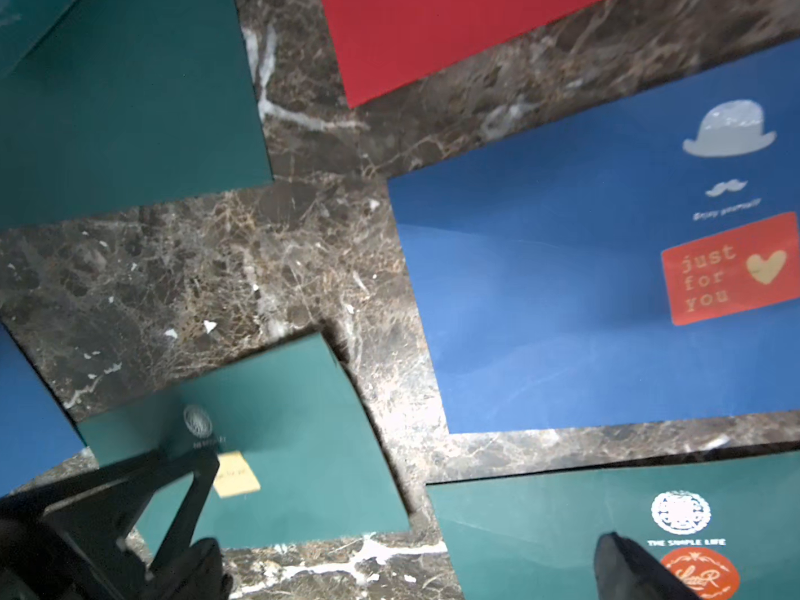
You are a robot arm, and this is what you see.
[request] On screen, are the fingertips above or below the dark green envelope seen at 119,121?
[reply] below
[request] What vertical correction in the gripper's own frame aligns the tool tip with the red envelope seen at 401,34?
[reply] up 4.6 inches
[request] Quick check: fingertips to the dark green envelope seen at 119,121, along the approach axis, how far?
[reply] approximately 5.3 inches
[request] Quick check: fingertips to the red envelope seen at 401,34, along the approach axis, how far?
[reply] approximately 3.9 inches
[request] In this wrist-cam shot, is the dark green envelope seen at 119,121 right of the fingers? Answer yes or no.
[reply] no
